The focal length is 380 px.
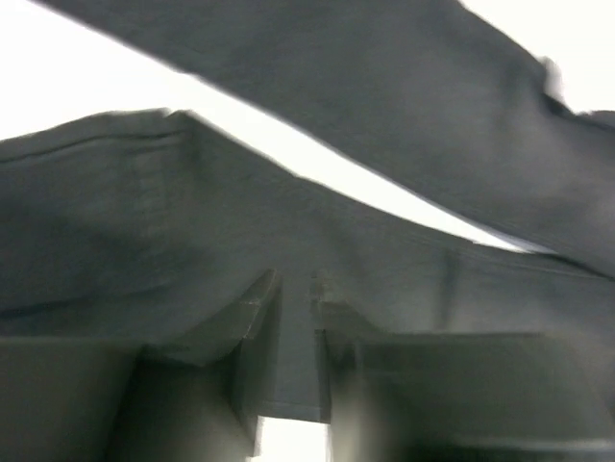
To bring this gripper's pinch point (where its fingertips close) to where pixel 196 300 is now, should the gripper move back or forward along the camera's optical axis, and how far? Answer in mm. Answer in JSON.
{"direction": "forward", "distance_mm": 84}

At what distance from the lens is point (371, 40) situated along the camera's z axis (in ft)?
0.877

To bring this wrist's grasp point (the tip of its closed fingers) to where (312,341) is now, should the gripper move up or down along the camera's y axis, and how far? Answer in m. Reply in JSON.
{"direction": "down", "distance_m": 0.056}

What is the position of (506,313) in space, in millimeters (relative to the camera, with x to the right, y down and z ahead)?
(171, 67, 323)

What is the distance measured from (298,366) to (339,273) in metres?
0.070

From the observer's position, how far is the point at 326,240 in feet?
0.863

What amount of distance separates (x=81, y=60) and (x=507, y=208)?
319 mm

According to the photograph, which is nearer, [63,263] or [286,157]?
[63,263]

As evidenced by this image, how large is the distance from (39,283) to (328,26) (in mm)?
239

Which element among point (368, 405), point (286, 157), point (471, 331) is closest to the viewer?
point (368, 405)

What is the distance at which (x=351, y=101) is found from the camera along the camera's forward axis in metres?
0.264

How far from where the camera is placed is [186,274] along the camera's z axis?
23.1 cm

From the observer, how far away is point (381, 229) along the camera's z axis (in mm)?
278

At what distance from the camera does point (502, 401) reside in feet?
0.102

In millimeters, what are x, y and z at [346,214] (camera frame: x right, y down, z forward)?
(26, -16, 268)

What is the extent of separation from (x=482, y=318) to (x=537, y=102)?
0.199 m

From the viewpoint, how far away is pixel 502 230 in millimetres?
312

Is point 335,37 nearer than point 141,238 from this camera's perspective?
No

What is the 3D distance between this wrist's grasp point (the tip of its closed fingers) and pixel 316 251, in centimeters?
11.2

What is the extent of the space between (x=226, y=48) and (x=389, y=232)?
167 millimetres

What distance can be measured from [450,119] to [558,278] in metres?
0.181

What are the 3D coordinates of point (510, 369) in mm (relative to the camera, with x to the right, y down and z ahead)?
(18, 12, 33)

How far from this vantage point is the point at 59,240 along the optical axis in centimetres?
20.7

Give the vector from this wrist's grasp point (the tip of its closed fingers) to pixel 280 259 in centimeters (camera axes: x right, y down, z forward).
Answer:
(-1.4, -0.1, 10.2)

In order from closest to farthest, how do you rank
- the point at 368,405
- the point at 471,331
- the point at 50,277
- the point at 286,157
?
the point at 368,405 → the point at 50,277 → the point at 286,157 → the point at 471,331

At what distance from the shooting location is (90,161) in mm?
211

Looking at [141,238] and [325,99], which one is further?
[325,99]
